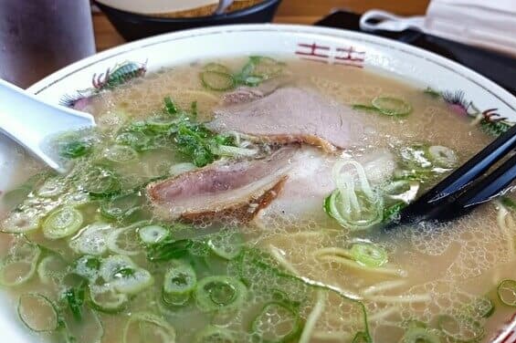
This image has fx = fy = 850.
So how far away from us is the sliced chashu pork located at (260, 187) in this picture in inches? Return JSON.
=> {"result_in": 11.5}
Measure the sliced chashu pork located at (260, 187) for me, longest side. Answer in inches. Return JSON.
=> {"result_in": 3.3}
